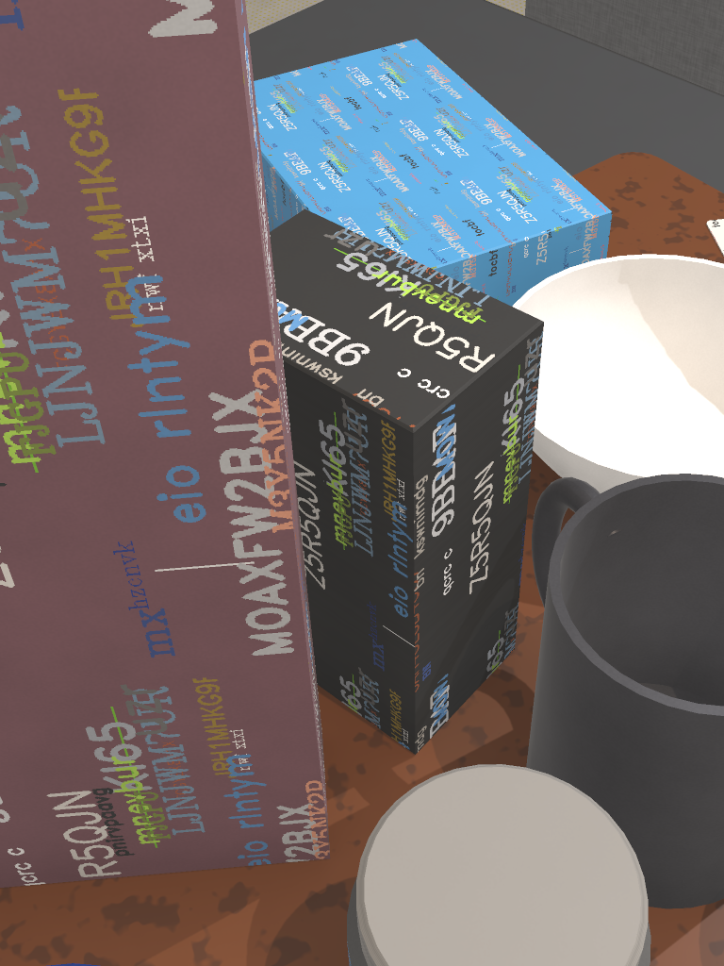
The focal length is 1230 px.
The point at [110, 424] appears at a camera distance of 0.26 meters.
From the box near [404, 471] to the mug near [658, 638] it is 0.14 meters.
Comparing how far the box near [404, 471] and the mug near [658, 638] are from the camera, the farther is the mug.
